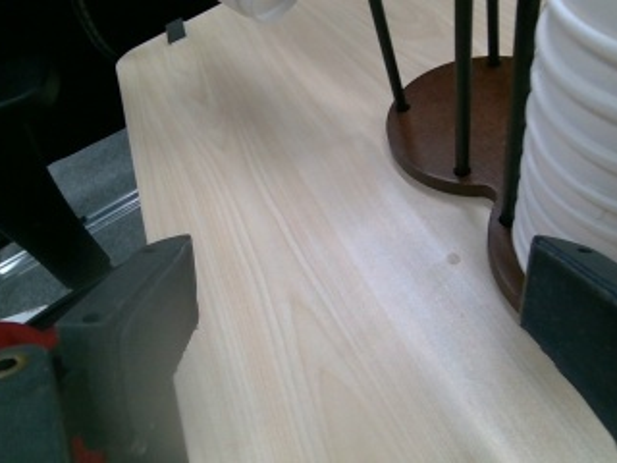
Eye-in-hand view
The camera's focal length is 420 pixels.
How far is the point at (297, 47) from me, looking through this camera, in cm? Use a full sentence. From where the picture was taken, the point at (297, 47) is about 36.1 cm away.
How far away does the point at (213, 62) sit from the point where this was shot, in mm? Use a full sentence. The camera is separated from the point at (213, 62) by 392 mm.
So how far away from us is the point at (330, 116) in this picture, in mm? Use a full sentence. The distance between the lens and the point at (330, 116) is 292 mm.
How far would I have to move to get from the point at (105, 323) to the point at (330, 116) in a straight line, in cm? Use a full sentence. The vector from the point at (105, 323) to the point at (330, 116) has a length of 25.2 cm.
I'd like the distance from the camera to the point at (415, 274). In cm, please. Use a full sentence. From where the picture was taken, the point at (415, 274) is about 20.4 cm away.
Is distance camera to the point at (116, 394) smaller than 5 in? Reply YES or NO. YES
